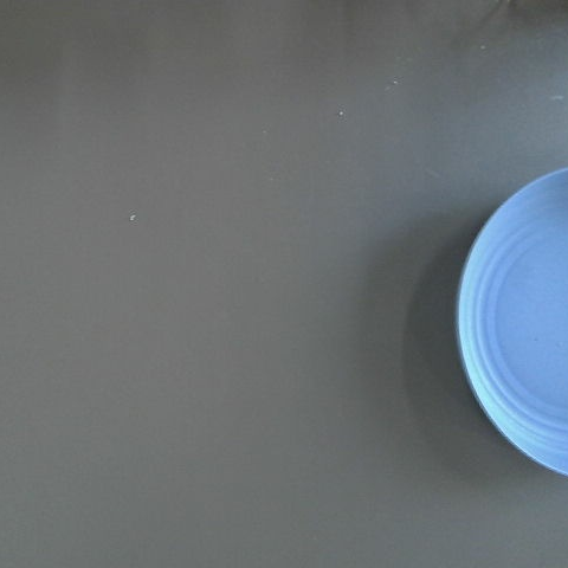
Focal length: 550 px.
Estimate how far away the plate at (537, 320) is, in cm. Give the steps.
True size ~ 18.1 cm
Opposite edges: (519, 189), (519, 450)
Apparent size = 450 - 189 = 261 px
Depth = focal length * true size / apparent size = 550 * 18.1 / 261 = 38.1 cm
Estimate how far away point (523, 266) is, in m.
0.41
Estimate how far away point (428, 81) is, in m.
0.42
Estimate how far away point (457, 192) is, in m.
0.41
